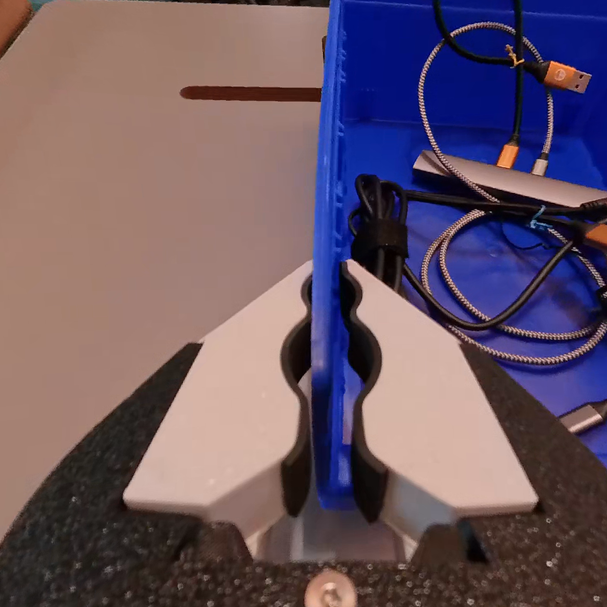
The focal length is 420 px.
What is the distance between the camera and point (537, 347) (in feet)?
0.692

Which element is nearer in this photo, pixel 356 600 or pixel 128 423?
pixel 356 600

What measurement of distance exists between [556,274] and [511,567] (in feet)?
0.742

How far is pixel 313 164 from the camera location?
300 mm

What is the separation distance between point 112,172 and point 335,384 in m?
0.243

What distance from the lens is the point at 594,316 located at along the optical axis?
8.68 inches

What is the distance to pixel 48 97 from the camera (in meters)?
0.344

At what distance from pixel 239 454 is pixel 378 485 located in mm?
24

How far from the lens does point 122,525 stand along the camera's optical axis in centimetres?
6.3

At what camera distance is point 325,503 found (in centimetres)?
13.7

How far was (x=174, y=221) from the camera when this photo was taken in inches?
10.56

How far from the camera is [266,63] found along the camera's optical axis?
378mm

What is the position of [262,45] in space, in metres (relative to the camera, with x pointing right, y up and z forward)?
(-0.036, 0.238, 0.398)

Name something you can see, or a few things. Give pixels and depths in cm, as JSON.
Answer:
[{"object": "blue bin", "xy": [329, 133], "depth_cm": 15.3}, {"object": "grey table", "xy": [76, 242], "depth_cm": 25.8}]

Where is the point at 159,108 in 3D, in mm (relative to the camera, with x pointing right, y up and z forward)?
(-109, 150, 337)

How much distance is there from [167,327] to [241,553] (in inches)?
7.00
